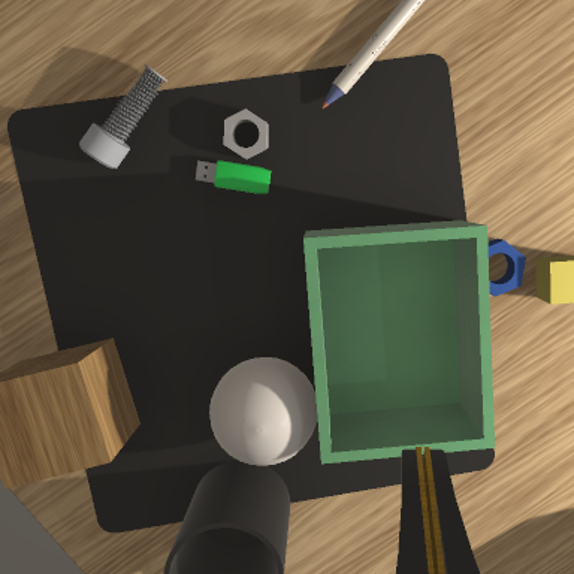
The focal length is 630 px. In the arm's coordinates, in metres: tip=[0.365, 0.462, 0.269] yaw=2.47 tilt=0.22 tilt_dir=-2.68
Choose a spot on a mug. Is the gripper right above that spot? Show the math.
Mug: pixel (236, 507)
Where the gripper would land: (356, 287)
Gap right in the picture ≈ -0.073 m
Gap up in the picture ≈ -0.118 m
Picture right, in the arm's axes = (cos(yaw), sin(yaw)) = (cos(2.47), sin(2.47)) = (-0.783, 0.622)
Picture up, in the arm's axes = (-sin(yaw), cos(yaw)) = (-0.622, -0.783)
Move = gap right × picture right + gap up × picture up = -0.073 × (-0.783, 0.622) + (-0.118) × (-0.622, -0.783) = (0.131, 0.047) m
Target = tip + move = (0.365, 0.462) + (0.131, 0.047) = (0.496, 0.509) m
Distance to move = √(0.131² + 0.047²) = 0.139 m
Lined up (within 0.02 m)? 0.139 ≥ 0.02, so no
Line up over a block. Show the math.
Block: pixel (564, 280)
Where the gripper would land: (356, 287)
Gap right in the picture ≈ 0.131 m
Gap up in the picture ≈ 0.007 m
Picture right, in the arm's axes = (cos(yaw), sin(yaw)) = (cos(2.47), sin(2.47)) = (-0.783, 0.622)
Picture up, in the arm's axes = (-sin(yaw), cos(yaw)) = (-0.622, -0.783)
Move = gap right × picture right + gap up × picture up = 0.131 × (-0.783, 0.622) + 0.007 × (-0.622, -0.783) = (-0.107, 0.076) m
Target = tip + move = (0.365, 0.462) + (-0.107, 0.076) = (0.258, 0.538) m
Distance to move = √((-0.107)² + 0.076²) = 0.131 m
Lined up before the move (within 0.02 m)? 0.131 ≥ 0.02, so no
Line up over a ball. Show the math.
Ball: pixel (263, 411)
Where the gripper would land: (356, 287)
Gap right in the picture ≈ -0.056 m
Gap up in the picture ≈ -0.061 m
Picture right, in the arm's axes = (cos(yaw), sin(yaw)) = (cos(2.47), sin(2.47)) = (-0.783, 0.622)
Picture up, in the arm's axes = (-sin(yaw), cos(yaw)) = (-0.622, -0.783)
Move = gap right × picture right + gap up × picture up = -0.056 × (-0.783, 0.622) + (-0.061) × (-0.622, -0.783) = (0.082, 0.013) m
Target = tip + move = (0.365, 0.462) + (0.082, 0.013) = (0.447, 0.475) m
Distance to move = √(0.082² + 0.013²) = 0.083 m
Lined up before the move (within 0.02 m)? 0.083 ≥ 0.02, so no
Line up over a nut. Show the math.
Nut: pixel (513, 268)
Where the gripper would land: (356, 287)
Gap right in the picture ≈ 0.102 m
Gap up in the picture ≈ 0.013 m
Picture right, in the arm's axes = (cos(yaw), sin(yaw)) = (cos(2.47), sin(2.47)) = (-0.783, 0.622)
Picture up, in the arm's axes = (-sin(yaw), cos(yaw)) = (-0.622, -0.783)
Move = gap right × picture right + gap up × picture up = 0.102 × (-0.783, 0.622) + 0.013 × (-0.622, -0.783) = (-0.088, 0.053) m
Target = tip + move = (0.365, 0.462) + (-0.088, 0.053) = (0.277, 0.515) m
Distance to move = √((-0.088)² + 0.053²) = 0.103 m
Lined up before the move (within 0.02 m)? 0.103 ≥ 0.02, so no
